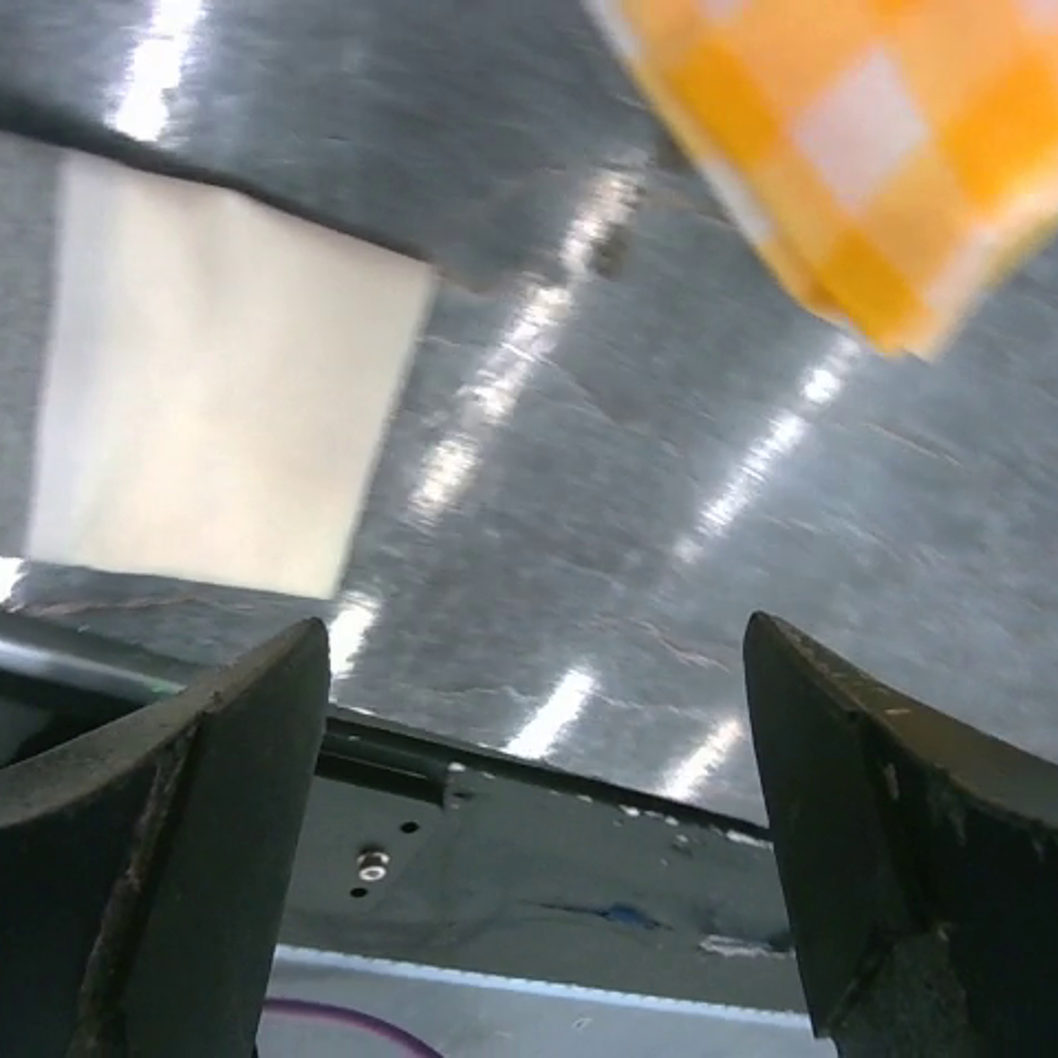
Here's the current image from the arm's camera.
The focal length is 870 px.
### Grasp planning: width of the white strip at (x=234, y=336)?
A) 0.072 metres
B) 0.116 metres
A) 0.072 metres

